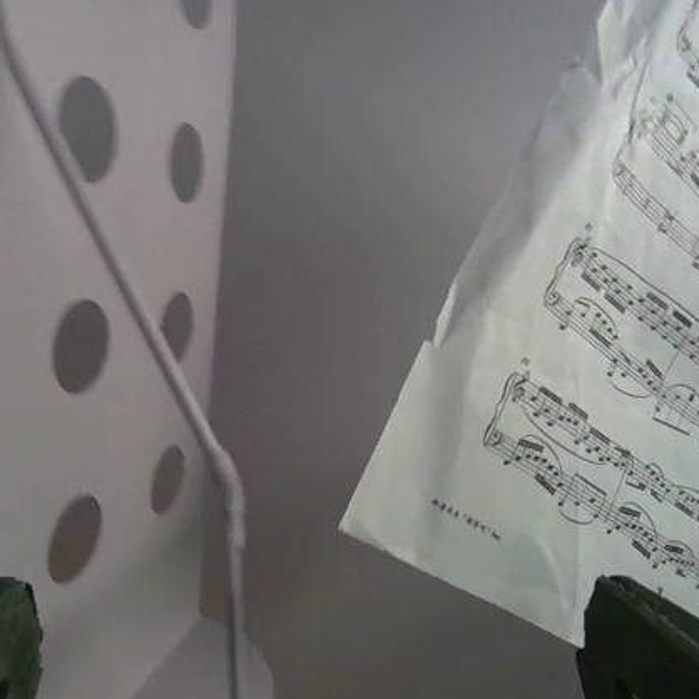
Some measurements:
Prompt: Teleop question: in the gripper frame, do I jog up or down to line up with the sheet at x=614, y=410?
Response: You'd move down.

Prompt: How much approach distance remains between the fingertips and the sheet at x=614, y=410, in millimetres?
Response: 106 millimetres or so.

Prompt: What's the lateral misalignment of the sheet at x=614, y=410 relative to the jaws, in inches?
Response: Roughly 3.7 inches right.

